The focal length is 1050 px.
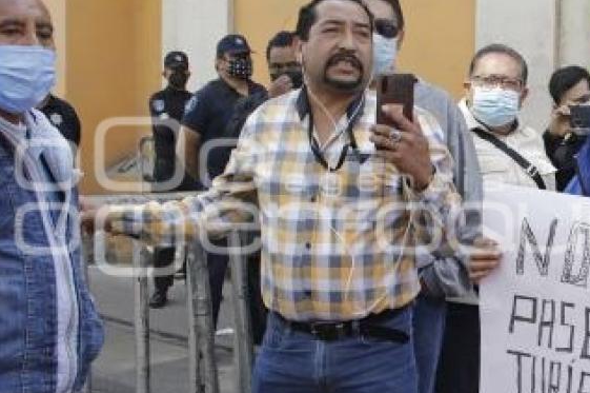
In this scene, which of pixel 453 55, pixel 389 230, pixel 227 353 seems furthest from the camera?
pixel 453 55

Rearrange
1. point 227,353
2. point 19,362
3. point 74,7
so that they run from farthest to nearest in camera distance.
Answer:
1. point 74,7
2. point 227,353
3. point 19,362

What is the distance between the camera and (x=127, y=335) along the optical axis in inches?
329

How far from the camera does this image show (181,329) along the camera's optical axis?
8.26 metres

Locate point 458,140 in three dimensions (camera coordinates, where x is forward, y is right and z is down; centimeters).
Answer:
(391, 61, -21)

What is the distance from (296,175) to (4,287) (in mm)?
966

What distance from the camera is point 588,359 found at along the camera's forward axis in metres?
3.22

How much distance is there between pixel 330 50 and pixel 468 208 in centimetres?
85

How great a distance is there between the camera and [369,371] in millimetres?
3154

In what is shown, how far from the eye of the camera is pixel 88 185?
12.7 m

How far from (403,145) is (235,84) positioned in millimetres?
4541

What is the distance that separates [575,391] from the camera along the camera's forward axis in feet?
10.7

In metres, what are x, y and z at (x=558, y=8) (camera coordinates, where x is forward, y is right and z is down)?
(8.20, 2.07, -1.47)

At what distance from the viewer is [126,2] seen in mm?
13124

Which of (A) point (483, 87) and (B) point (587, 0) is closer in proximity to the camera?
(A) point (483, 87)

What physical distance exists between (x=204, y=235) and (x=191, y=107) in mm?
3833

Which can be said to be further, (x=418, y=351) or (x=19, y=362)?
(x=418, y=351)

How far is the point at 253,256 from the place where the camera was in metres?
4.87

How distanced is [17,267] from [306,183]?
0.92 metres

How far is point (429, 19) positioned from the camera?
934 cm

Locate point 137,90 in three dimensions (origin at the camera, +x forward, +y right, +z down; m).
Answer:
(13.23, -1.98, -1.34)

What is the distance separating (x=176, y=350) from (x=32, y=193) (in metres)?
5.01

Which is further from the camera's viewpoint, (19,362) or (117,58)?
(117,58)
